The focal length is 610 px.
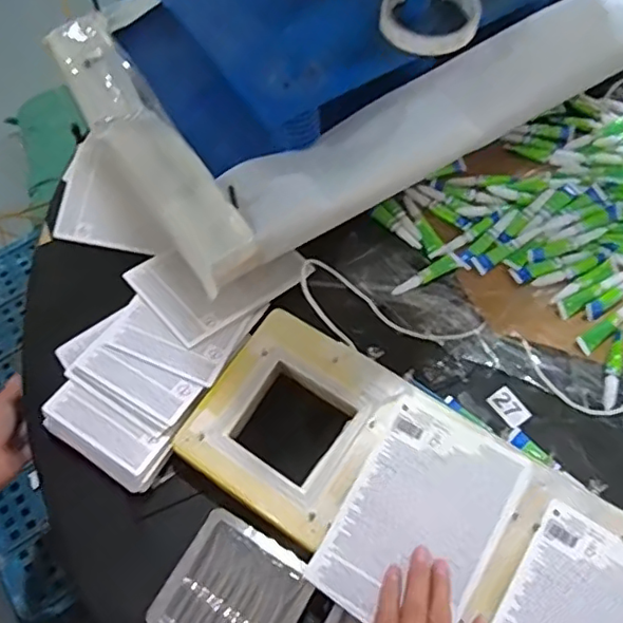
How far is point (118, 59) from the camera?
2.184 feet

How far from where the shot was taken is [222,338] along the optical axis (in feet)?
1.936

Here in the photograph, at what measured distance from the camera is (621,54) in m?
0.683

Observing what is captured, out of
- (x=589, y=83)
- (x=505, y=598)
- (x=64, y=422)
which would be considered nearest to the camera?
(x=505, y=598)

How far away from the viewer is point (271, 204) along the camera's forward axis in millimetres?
572

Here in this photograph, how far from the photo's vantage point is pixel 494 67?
0.610 metres

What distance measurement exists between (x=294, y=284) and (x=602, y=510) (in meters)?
0.341

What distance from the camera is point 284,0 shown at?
0.583 metres

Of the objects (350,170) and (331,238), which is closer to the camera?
(350,170)

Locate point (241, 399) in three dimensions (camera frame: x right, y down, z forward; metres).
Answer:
(-0.064, 0.080, 0.554)

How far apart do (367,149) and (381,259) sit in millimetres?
123

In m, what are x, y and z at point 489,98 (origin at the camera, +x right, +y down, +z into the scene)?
(0.176, -0.211, 0.617)

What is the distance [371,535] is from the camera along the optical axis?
1.629ft

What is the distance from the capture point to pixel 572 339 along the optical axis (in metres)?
0.618

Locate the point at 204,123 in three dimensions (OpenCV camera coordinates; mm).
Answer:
(-108, -190, 606)

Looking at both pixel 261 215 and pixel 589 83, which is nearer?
pixel 261 215

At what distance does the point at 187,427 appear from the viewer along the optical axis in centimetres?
54.5

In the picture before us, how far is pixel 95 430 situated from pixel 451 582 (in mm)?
326

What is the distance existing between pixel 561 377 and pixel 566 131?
0.980 feet

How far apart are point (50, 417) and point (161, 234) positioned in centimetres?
21.6

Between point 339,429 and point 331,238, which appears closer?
point 339,429

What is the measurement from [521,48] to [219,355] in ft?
1.384

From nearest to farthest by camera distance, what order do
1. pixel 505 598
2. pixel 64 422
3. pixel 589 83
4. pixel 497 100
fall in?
pixel 505 598 < pixel 64 422 < pixel 497 100 < pixel 589 83
